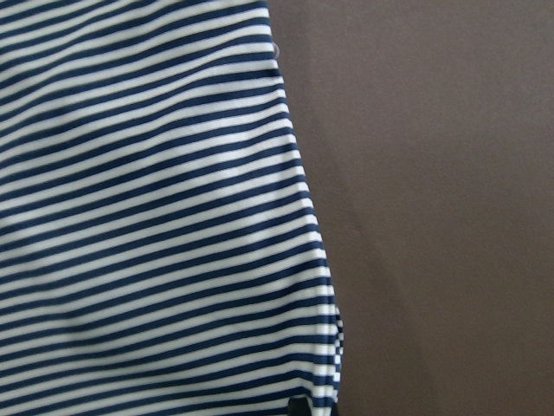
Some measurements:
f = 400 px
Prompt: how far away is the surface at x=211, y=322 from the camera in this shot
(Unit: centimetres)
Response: 14.9 centimetres

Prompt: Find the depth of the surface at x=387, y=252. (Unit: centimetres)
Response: 16.2 centimetres

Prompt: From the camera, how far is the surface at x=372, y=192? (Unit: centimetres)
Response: 16.2 centimetres

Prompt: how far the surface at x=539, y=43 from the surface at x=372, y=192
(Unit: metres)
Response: 0.089 metres

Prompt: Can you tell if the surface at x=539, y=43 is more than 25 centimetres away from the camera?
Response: No

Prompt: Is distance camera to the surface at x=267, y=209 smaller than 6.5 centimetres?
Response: No

